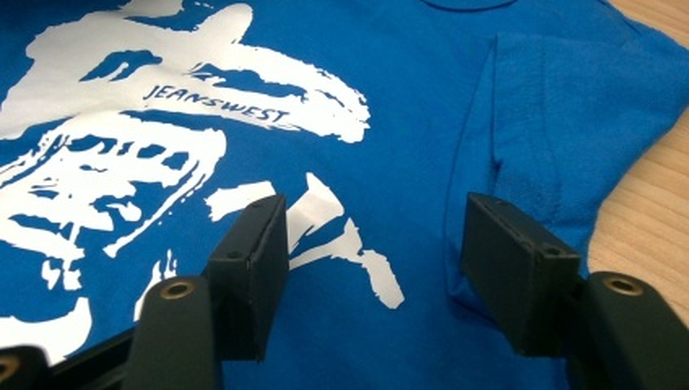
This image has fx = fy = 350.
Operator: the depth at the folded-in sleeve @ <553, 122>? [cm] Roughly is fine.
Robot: The camera is 12 centimeters from the folded-in sleeve @ <553, 122>.
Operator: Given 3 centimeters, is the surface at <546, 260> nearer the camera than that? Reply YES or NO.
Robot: NO
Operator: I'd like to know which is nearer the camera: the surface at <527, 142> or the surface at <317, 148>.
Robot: Going with the surface at <527, 142>.
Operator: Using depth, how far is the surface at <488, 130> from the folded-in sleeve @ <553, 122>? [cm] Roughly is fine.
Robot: About 2 centimeters apart.
